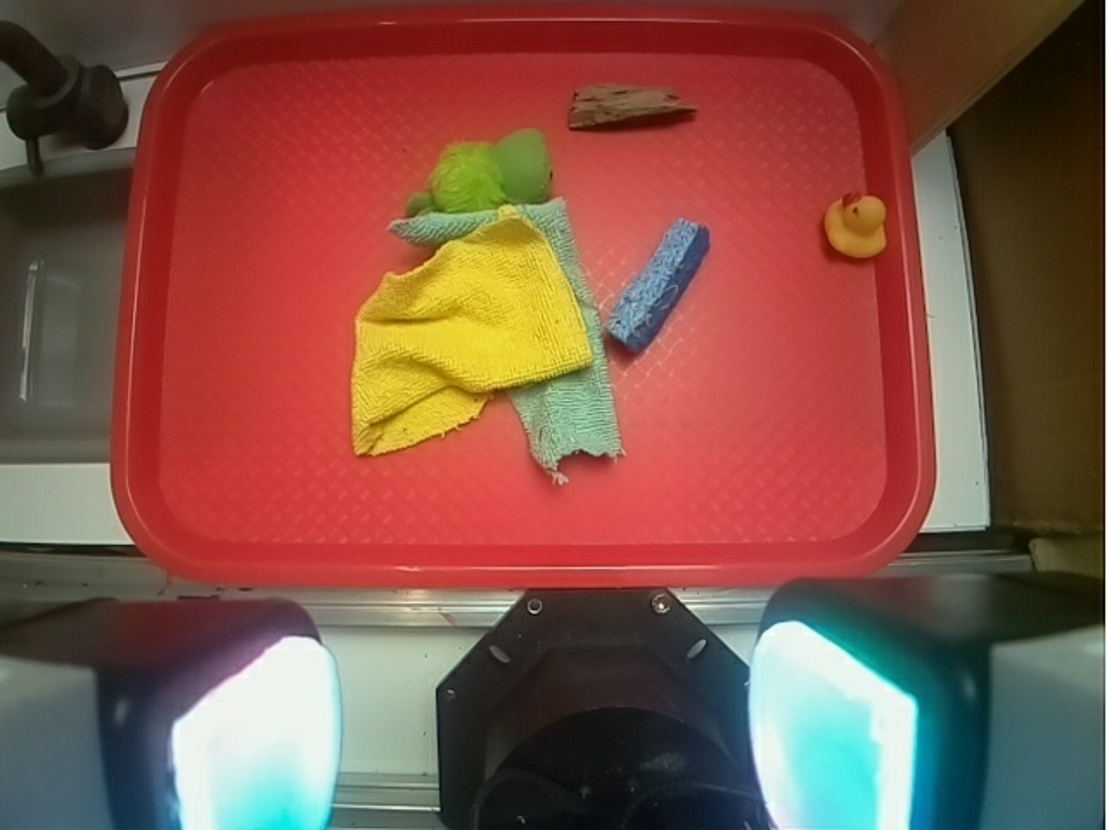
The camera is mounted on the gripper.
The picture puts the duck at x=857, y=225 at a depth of 10.8 inches.
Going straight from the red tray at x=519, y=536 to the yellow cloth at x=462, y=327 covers 4.2 inches.
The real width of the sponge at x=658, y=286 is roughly 0.9 inches.
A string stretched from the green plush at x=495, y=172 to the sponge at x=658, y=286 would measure 3.8 inches.
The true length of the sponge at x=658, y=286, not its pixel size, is 2.7 inches.
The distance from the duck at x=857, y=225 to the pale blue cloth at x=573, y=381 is 6.4 inches.
